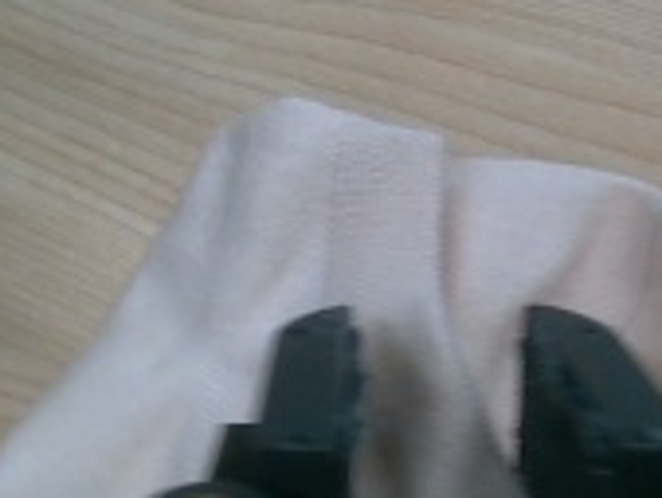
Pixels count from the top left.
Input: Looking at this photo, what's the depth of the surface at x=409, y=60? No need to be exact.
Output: roughly 7 in
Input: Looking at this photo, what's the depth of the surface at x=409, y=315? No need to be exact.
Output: roughly 4 in
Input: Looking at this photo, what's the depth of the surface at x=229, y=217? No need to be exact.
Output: roughly 5 in
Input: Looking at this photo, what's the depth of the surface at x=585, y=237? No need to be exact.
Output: roughly 5 in
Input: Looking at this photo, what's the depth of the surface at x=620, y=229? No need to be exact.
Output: roughly 5 in
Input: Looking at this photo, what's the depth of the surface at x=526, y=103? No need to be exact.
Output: roughly 7 in
